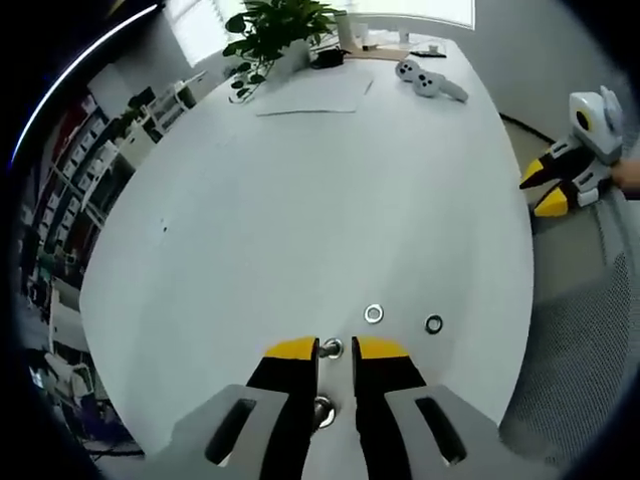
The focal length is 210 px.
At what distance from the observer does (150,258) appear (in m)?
0.32

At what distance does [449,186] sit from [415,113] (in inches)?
7.56

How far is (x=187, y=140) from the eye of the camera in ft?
1.71

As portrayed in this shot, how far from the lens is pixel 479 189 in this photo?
0.738ft

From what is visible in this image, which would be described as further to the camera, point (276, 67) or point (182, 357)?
point (276, 67)

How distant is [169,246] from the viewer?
1.033 ft

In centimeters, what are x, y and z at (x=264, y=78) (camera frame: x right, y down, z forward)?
(-17.2, -48.1, 48.3)

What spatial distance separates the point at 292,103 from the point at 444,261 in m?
0.47

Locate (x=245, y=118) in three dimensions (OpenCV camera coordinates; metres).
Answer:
(-0.195, -0.311, 0.459)

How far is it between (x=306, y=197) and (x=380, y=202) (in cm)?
9.7

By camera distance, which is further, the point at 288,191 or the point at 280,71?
the point at 280,71

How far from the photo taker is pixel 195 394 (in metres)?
0.19

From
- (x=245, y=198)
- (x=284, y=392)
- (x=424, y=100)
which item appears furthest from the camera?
(x=424, y=100)

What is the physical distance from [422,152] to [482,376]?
0.31 metres

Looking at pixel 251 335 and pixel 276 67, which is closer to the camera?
pixel 251 335

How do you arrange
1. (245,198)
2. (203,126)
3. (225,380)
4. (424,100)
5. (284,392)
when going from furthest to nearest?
(203,126)
(424,100)
(245,198)
(225,380)
(284,392)

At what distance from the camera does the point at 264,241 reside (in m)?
0.27

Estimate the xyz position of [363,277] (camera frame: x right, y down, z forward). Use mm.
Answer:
(45, 39, 216)

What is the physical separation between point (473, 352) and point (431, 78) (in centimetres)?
51.3

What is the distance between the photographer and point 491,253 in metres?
0.19

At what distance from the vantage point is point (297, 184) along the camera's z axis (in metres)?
0.30

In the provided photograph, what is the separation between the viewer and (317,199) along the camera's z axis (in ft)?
0.91

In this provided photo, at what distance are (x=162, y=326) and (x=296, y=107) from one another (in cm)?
50.9
